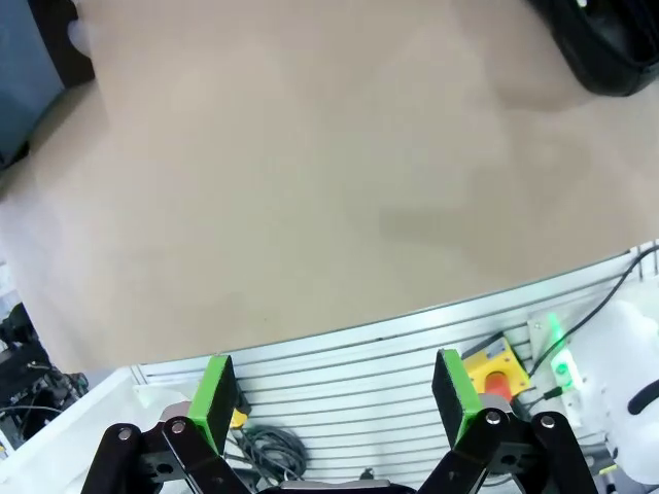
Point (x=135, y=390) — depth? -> The camera is 75.9 cm from point (x=135, y=390).
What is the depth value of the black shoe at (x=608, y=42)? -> Roughly 19.5 cm.
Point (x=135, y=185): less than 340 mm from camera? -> No.
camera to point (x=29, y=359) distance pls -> The depth is 196.9 cm.
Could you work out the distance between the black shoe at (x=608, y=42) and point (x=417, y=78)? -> About 17.5 cm apart.
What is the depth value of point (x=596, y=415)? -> The camera is 33.3 cm from point (x=596, y=415).
